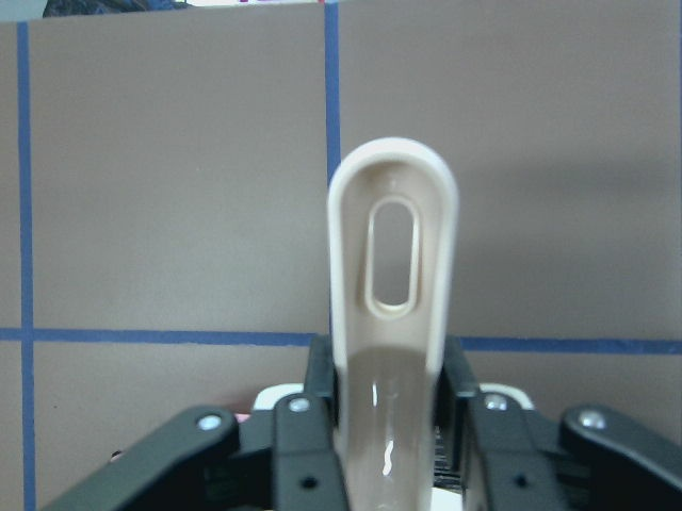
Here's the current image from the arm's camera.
measured depth of the surface at x=422, y=153	4.8in
viewer distance to the dustpan at x=393, y=266	13.5in
distance the surface at x=313, y=412 to the dustpan at x=393, y=266	9.4in
camera depth of the surface at x=183, y=52	13.7in
the surface at x=619, y=182 depth value	12.7in
